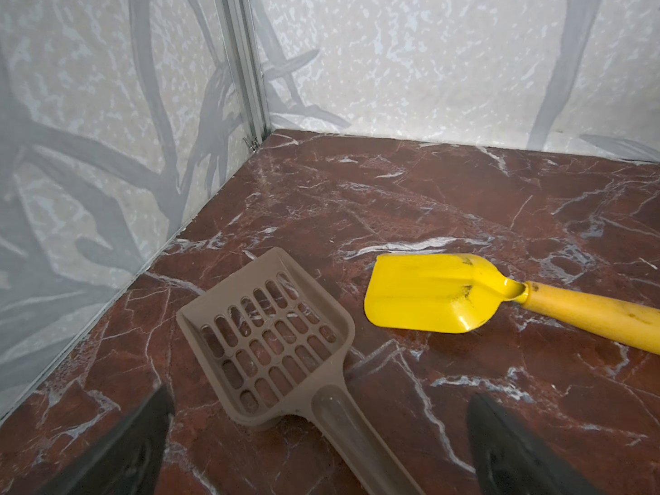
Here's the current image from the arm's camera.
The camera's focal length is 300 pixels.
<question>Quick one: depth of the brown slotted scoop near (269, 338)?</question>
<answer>The depth is 21.6 centimeters.</answer>
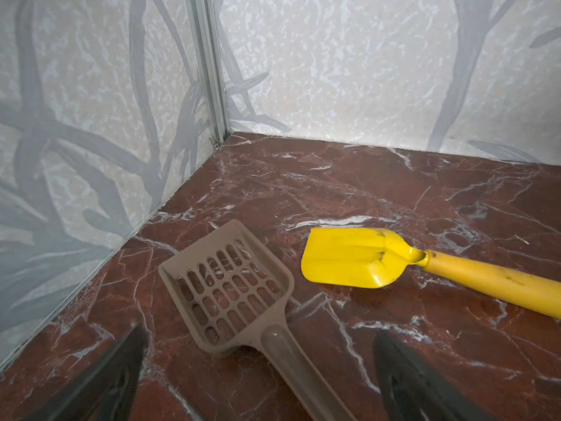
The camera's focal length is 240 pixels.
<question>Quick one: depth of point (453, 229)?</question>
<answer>The depth is 27.0 centimeters.</answer>
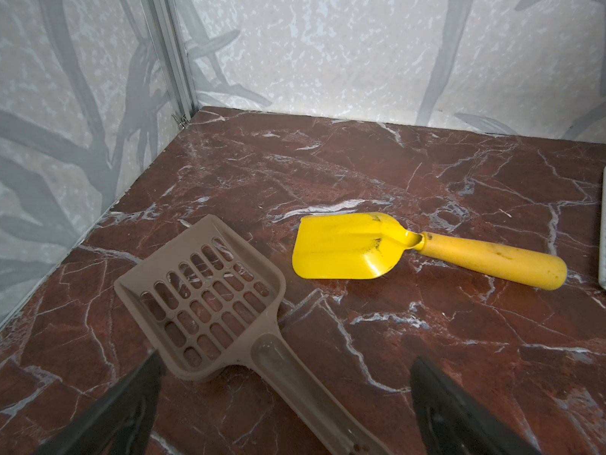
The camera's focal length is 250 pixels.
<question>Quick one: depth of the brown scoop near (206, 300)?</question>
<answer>The depth is 19.2 centimeters.</answer>
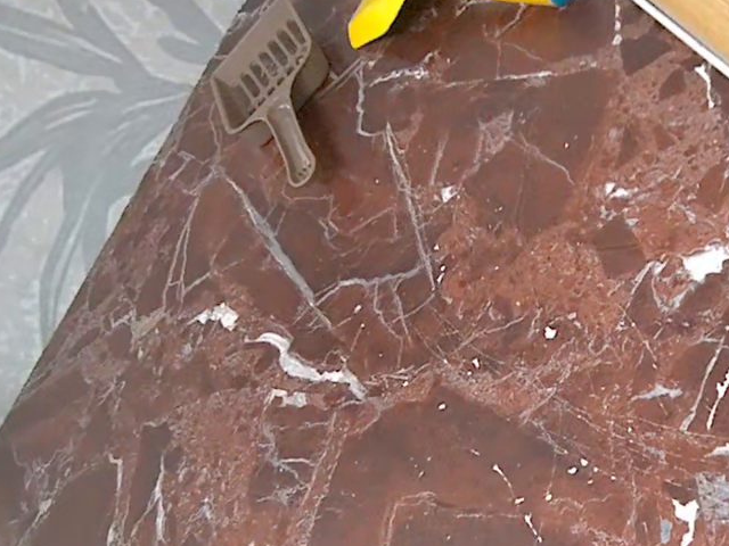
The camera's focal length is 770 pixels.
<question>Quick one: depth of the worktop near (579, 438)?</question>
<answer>The depth is 30.9 centimeters.</answer>
